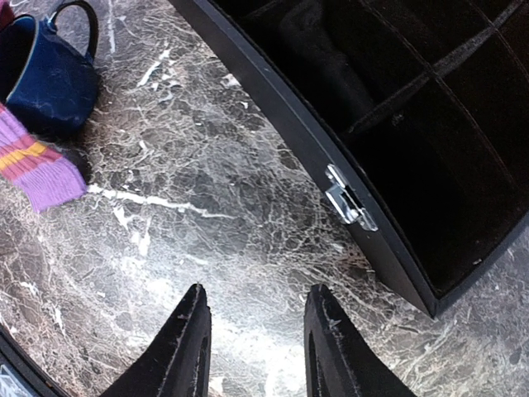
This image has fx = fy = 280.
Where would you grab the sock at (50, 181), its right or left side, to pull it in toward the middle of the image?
right
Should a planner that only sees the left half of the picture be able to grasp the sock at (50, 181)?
yes
